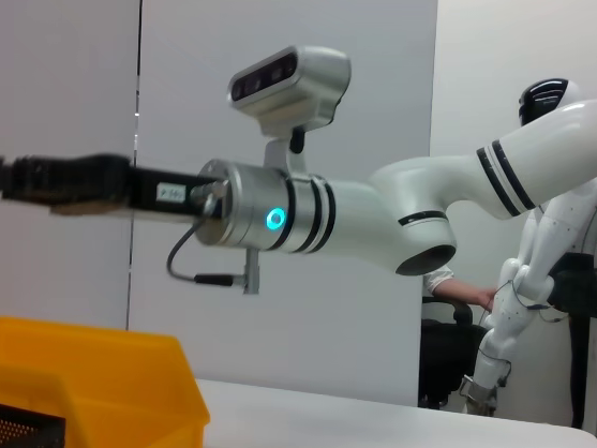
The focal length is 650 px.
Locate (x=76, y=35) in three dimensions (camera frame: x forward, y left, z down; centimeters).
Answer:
(75.3, 25.6, -21.7)

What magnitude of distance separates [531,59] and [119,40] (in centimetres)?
185.0

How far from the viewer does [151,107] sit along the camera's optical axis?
34.42 inches

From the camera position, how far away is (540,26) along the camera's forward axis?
7.621ft

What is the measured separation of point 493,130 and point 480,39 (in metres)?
0.328

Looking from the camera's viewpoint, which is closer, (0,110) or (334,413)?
(0,110)

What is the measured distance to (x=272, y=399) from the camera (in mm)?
786

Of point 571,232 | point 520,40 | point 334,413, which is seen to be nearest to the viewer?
point 334,413

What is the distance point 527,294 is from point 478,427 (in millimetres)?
1228

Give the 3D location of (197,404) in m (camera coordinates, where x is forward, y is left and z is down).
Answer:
(0.510, 0.079, 0.142)

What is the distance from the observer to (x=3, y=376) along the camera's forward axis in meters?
0.412

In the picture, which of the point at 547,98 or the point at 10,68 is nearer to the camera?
the point at 10,68

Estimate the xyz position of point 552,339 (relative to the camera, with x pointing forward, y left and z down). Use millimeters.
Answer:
(2352, -896, 408)

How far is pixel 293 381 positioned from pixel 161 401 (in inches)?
13.65

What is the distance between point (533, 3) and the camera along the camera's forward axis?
232.8 centimetres

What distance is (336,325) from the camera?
32.68 inches

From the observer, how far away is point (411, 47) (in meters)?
0.804

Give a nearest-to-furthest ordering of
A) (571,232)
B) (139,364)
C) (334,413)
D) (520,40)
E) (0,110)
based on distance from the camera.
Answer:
(139,364)
(0,110)
(334,413)
(571,232)
(520,40)

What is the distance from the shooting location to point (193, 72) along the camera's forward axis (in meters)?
0.860

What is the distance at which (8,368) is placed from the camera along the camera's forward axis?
40.9 cm

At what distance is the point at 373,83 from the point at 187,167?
0.267 meters

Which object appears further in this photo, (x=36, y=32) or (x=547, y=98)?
(x=547, y=98)

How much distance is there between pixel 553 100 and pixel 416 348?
1.368 meters
